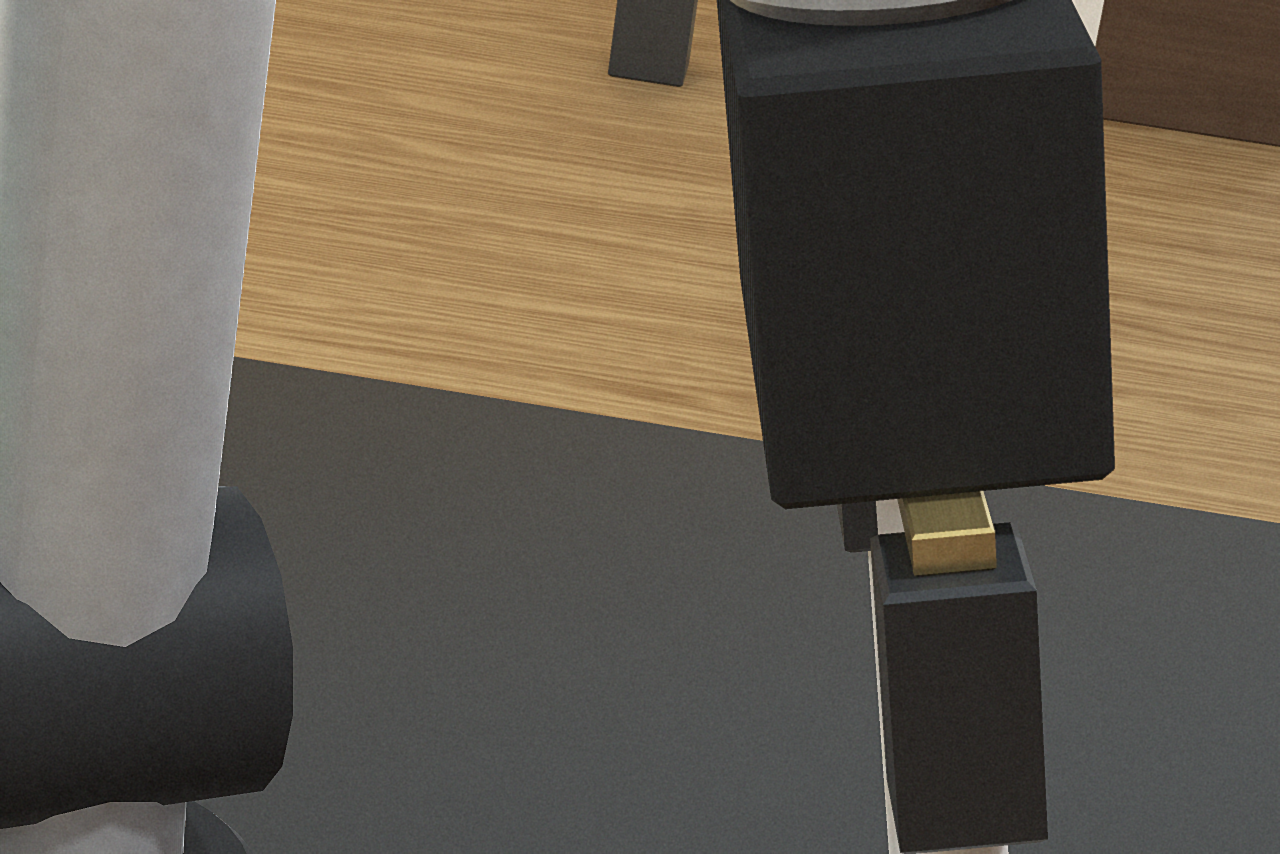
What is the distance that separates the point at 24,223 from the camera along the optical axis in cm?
81.6

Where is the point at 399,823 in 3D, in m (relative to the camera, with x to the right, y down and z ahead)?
(-0.078, 0.129, 1.054)

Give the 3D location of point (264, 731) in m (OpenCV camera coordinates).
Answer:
(-0.104, 0.085, 0.900)

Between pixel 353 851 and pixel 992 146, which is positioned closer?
pixel 992 146

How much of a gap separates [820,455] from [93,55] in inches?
16.35

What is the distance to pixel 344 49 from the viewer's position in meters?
3.853

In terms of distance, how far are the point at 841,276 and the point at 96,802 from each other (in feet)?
1.767

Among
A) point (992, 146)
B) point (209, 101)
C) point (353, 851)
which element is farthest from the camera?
point (353, 851)

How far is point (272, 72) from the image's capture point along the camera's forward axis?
12.307ft

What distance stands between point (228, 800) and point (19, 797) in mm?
181

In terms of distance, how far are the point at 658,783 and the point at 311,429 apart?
27.8cm

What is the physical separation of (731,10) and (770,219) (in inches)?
1.45

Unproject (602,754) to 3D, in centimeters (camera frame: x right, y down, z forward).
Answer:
(-1.3, 11.2, 110.9)

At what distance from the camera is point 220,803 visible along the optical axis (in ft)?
3.449

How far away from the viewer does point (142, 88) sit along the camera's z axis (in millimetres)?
790

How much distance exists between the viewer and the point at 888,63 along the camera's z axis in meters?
0.394

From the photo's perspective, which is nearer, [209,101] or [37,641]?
[209,101]

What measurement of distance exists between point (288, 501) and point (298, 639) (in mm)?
106

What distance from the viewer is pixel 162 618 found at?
2.887 ft

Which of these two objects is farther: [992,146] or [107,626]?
[107,626]

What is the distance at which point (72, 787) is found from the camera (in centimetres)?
88.3

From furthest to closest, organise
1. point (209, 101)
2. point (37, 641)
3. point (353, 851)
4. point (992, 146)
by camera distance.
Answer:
point (353, 851) > point (37, 641) > point (209, 101) > point (992, 146)

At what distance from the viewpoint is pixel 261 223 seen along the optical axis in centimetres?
334.2
